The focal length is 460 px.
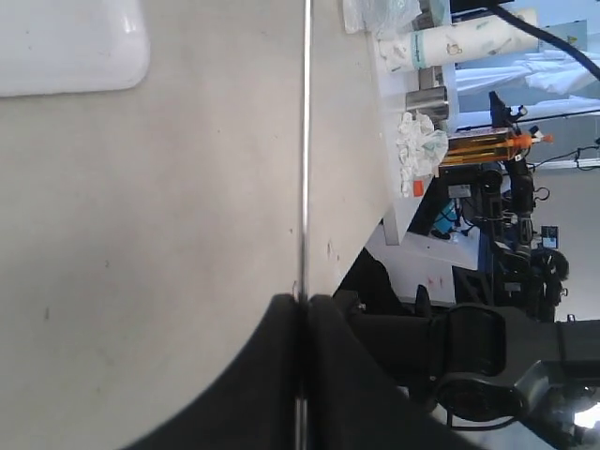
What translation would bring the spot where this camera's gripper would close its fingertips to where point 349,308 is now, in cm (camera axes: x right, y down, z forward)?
(5.3, 8.1, 37.7)

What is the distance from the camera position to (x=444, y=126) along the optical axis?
1.03 m

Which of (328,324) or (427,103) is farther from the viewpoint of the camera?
(427,103)

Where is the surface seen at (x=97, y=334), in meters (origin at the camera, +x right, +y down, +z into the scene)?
(-0.100, 0.065, 0.231)

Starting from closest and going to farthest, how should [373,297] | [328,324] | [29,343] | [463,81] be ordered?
1. [328,324]
2. [29,343]
3. [373,297]
4. [463,81]

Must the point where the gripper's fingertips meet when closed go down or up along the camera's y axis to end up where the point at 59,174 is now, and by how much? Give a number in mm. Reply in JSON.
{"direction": "up", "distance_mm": 46}

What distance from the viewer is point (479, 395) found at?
1.310 ft

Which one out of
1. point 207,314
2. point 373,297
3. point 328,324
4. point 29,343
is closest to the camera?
point 328,324

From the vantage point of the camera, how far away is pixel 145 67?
0.27m

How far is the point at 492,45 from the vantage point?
0.76 meters

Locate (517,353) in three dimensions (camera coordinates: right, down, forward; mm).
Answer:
(181, 124, 385)

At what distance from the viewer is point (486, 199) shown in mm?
1376

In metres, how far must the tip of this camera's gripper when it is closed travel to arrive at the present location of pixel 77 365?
0.15

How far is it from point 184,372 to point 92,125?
0.16m

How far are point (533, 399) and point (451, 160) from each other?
92.1 centimetres

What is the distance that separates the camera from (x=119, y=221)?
0.25m

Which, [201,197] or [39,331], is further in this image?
[201,197]

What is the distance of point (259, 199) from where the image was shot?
0.39 m

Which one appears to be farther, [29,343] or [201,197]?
[201,197]

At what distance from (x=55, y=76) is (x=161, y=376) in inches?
6.73

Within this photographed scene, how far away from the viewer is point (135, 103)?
26.7 centimetres

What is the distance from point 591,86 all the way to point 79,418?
13.440ft

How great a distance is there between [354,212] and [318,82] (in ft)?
0.60

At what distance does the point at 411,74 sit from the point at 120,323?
0.95 meters

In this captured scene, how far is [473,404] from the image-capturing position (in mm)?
410

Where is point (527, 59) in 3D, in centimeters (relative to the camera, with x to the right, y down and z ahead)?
(168.8, -106.7, 344.2)

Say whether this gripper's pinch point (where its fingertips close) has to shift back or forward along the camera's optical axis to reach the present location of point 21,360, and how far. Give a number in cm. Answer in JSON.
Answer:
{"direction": "forward", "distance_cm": 7.6}
